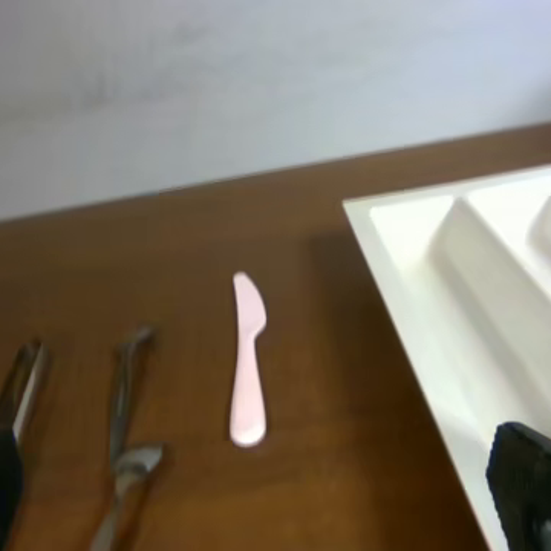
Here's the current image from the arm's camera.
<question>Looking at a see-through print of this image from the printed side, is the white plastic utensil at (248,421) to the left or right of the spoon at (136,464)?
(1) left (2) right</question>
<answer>(2) right</answer>
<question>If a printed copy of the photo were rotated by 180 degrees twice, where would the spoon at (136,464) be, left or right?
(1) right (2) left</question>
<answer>(2) left</answer>
